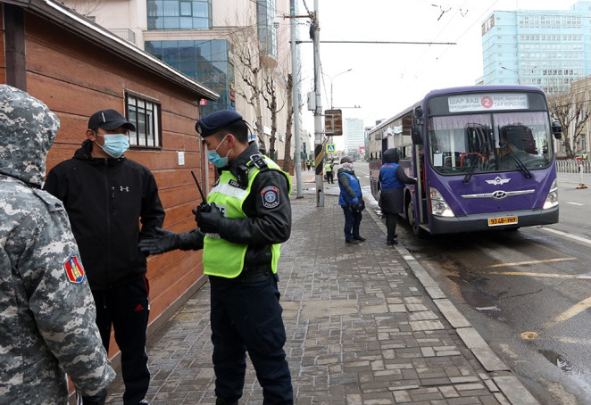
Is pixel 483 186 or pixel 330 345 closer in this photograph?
pixel 330 345

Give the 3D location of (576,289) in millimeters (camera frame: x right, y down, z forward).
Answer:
(3457, 1072, 5874)

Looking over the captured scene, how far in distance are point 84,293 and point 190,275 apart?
15.4 feet

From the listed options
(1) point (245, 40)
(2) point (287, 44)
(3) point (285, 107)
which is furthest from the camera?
(3) point (285, 107)

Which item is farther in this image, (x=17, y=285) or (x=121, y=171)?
(x=121, y=171)

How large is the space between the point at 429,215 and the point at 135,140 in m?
5.52

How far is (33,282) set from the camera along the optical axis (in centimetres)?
159

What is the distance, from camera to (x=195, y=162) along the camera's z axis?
21.5 feet

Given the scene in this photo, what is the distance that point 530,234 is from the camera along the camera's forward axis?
10.0 metres

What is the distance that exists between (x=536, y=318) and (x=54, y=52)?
5070 mm

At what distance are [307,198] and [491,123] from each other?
50.5ft

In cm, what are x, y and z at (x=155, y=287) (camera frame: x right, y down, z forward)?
(-145, 88, 496)

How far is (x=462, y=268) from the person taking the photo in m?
7.48

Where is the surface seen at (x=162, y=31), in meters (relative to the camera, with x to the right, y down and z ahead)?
(-10.50, -13.54, 38.00)

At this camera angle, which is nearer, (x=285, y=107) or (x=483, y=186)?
(x=483, y=186)

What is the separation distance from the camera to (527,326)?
15.8 feet

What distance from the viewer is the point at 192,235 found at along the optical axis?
115 inches

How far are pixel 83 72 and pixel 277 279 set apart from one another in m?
2.30

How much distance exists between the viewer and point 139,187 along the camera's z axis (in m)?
3.19

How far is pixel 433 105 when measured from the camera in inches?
335

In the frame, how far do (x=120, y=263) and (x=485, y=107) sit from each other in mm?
7306

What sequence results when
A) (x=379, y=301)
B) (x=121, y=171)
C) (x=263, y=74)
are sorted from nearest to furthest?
(x=121, y=171) < (x=379, y=301) < (x=263, y=74)

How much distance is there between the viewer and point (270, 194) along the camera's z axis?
2.63 metres
